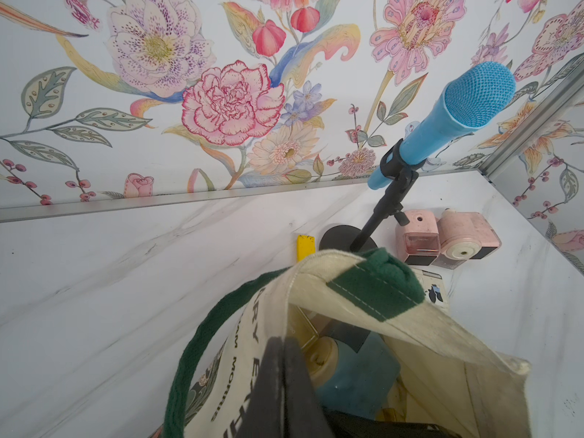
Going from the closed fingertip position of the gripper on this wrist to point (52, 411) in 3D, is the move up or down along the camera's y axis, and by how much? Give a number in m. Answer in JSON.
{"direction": "down", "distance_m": 0.138}

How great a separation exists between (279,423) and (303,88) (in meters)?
0.399

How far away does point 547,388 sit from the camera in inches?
15.11

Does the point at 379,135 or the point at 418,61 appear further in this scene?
the point at 379,135

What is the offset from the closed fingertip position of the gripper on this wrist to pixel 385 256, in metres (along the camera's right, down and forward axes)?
(0.048, -0.032, 0.024)

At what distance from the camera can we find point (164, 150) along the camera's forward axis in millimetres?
385

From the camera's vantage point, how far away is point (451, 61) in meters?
0.434

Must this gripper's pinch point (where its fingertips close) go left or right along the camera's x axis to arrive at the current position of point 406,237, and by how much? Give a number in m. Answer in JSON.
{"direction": "right", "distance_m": 0.193}

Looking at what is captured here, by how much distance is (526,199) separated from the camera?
2.257ft

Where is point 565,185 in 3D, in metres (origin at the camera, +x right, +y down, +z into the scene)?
(0.660, -0.075, 0.612)

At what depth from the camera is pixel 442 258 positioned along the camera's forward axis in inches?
17.83

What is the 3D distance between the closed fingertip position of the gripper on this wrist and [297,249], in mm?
318

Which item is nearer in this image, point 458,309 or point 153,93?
point 153,93

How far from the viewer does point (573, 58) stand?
525 mm

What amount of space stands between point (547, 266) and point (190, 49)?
30.00 inches

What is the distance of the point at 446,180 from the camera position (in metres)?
0.649

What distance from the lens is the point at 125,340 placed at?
0.299 meters

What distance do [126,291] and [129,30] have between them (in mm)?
301

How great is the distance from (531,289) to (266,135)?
572 mm

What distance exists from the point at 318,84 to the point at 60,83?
338 millimetres

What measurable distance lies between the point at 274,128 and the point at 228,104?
87 mm

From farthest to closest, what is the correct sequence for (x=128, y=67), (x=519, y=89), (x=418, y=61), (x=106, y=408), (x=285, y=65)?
(x=519, y=89)
(x=418, y=61)
(x=285, y=65)
(x=128, y=67)
(x=106, y=408)

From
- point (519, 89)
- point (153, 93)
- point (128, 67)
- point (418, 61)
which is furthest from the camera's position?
point (519, 89)

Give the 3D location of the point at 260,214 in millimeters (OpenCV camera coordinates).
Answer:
(-60, -9, 455)

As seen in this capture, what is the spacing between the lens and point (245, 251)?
404mm

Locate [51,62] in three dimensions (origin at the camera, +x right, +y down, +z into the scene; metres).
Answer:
(-0.272, -0.165, 0.265)
